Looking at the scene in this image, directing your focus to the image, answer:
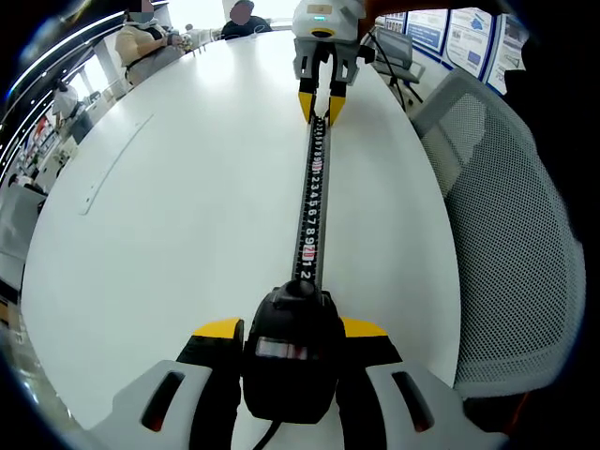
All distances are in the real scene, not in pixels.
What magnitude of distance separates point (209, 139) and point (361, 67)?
52.6cm

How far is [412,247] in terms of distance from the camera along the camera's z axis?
179 millimetres

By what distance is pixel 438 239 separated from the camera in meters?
0.182

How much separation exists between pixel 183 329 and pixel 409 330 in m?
0.209

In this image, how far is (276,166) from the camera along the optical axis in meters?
0.231

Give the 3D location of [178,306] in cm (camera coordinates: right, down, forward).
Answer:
(-11.4, 7.5, 15.7)

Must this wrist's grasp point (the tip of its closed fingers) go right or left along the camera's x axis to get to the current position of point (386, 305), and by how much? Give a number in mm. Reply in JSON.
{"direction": "right", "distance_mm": 78}

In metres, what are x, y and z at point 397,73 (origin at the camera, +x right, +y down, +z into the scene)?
(1.070, -1.644, 1.411)

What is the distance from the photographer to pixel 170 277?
170 mm

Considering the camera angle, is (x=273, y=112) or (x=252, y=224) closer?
(x=252, y=224)

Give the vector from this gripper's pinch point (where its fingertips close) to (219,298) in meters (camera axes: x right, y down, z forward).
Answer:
(-0.072, 0.005, 0.046)

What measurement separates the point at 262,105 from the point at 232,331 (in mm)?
355

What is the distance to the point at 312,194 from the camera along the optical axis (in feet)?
0.674

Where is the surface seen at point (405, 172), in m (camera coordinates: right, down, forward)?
(0.144, -0.075, 0.225)

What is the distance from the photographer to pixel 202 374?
53mm

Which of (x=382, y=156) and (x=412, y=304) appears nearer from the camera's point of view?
(x=412, y=304)

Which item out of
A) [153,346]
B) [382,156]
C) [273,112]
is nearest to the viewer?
[153,346]

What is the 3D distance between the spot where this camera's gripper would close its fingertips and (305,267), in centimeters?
6.2

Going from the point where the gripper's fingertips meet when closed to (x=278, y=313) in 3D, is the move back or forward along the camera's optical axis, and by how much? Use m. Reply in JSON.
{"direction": "back", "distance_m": 0.036}

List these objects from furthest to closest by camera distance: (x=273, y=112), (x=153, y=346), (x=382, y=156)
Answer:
(x=273, y=112)
(x=382, y=156)
(x=153, y=346)

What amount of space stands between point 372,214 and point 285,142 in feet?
0.487

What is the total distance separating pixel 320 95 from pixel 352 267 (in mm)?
330

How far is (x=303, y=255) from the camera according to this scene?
0.581 ft

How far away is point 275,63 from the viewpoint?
0.452 metres

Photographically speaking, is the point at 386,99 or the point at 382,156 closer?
the point at 382,156

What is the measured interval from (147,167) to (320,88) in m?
0.363

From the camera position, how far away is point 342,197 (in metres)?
0.208
